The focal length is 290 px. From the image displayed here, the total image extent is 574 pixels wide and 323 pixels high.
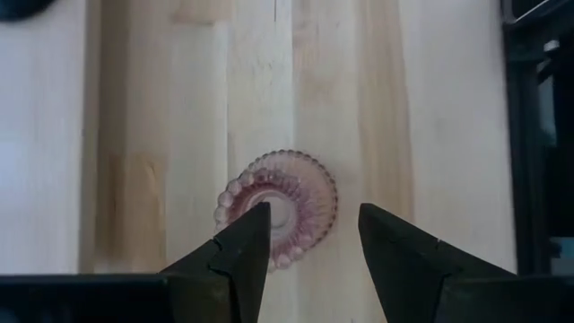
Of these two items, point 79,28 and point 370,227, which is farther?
point 79,28

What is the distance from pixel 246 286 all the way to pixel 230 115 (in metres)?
0.152

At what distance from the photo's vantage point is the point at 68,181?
162 millimetres

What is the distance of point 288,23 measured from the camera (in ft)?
0.672

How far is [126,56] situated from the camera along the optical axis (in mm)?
212

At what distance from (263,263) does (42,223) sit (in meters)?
0.150

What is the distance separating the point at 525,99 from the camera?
0.189 meters

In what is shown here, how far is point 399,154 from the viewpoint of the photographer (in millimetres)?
196

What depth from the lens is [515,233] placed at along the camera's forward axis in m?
0.189

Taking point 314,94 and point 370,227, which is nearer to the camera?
point 370,227

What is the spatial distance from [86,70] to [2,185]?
3.19 inches

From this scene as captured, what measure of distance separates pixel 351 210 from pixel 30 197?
7.56 inches

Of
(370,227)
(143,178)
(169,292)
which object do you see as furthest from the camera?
(143,178)

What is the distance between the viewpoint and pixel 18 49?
167 mm

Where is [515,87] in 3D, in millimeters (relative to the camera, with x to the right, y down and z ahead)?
(150, -50, 191)

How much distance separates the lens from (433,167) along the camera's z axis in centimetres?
19.4

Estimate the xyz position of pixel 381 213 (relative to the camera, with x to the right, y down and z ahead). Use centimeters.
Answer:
(3.0, 1.6, 9.5)

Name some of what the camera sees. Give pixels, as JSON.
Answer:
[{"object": "pink glass holder", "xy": [275, 206]}]
